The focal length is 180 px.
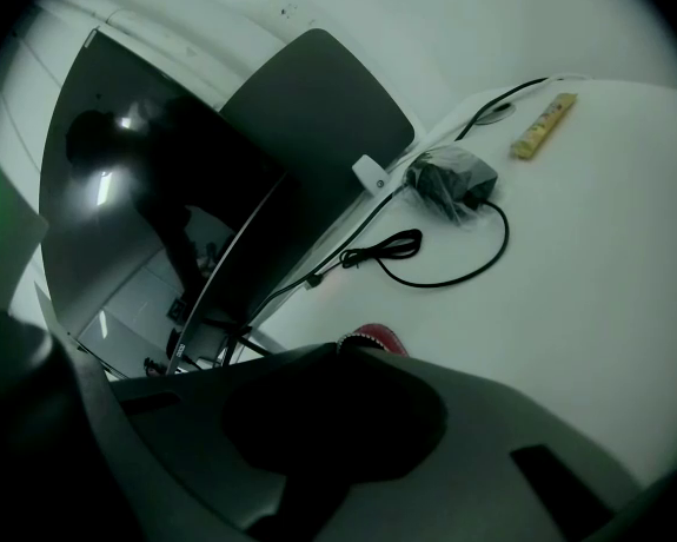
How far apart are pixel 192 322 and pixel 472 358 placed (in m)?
0.297

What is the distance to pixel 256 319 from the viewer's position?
342mm

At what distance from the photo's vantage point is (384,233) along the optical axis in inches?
7.58

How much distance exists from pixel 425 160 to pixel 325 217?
0.589 ft

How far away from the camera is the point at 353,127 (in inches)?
8.49

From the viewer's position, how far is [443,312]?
104 millimetres

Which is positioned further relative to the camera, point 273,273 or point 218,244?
point 273,273

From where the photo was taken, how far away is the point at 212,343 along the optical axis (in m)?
0.332

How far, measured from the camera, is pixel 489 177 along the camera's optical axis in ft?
0.324

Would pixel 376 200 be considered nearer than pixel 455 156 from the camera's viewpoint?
No

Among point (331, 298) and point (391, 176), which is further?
point (391, 176)

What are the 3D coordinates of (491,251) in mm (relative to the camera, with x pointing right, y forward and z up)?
(102, 96, 12)

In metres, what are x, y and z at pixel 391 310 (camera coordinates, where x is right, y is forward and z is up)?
(0.042, 0.136, -0.031)

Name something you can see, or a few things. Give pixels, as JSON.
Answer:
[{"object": "yellow strip", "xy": [543, 125]}]

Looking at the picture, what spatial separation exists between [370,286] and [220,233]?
0.506 feet

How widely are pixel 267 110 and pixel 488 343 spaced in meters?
0.327

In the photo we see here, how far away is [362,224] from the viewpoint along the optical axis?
22.5 cm

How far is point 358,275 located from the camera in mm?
192
